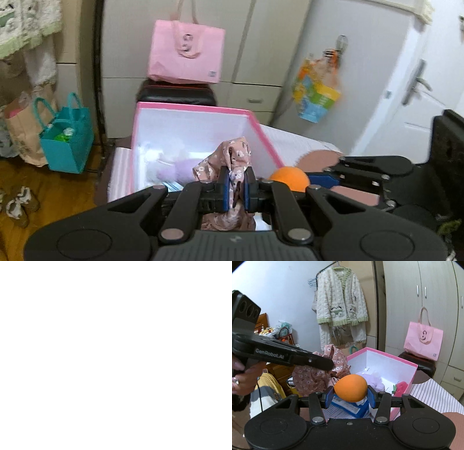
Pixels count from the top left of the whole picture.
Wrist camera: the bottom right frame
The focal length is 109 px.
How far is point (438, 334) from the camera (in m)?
0.61
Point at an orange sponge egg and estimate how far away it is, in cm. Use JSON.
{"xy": [350, 388], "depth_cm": 12.7}
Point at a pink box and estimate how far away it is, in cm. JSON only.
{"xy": [391, 358], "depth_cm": 34.2}
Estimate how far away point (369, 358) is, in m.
0.42
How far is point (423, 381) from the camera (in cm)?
37.7
